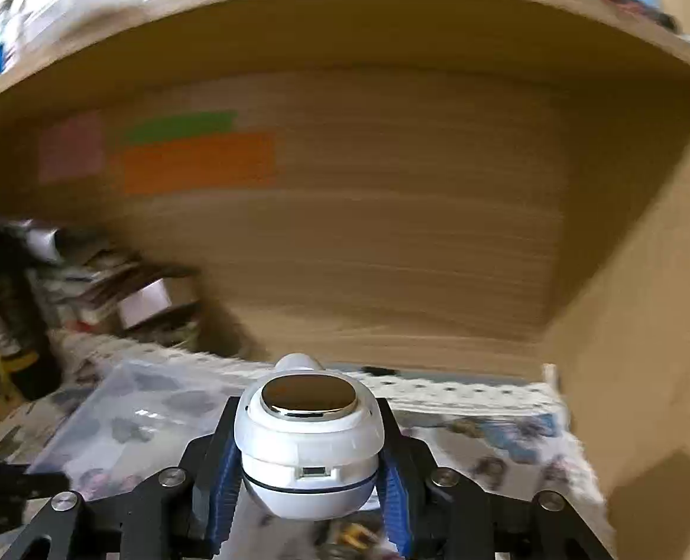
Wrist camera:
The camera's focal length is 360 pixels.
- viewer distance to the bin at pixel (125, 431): 28.5 cm
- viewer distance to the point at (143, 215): 40.4 cm
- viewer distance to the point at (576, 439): 24.4 cm
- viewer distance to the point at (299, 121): 34.8 cm
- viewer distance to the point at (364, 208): 37.7 cm
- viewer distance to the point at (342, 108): 33.8 cm
